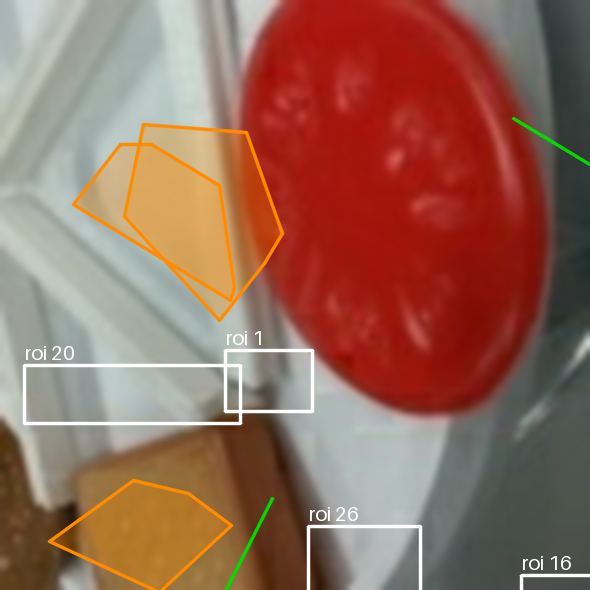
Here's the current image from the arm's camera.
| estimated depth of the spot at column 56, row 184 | 0.180 m |
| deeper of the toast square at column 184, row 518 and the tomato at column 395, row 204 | the toast square |
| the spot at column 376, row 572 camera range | 0.142 m |
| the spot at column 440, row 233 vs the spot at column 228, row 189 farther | the spot at column 228, row 189 |
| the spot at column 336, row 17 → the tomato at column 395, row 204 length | 0.027 m |
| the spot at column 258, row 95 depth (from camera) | 0.124 m |
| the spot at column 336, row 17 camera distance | 0.104 m |
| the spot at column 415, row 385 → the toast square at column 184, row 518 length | 0.079 m |
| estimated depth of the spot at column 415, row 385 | 0.111 m |
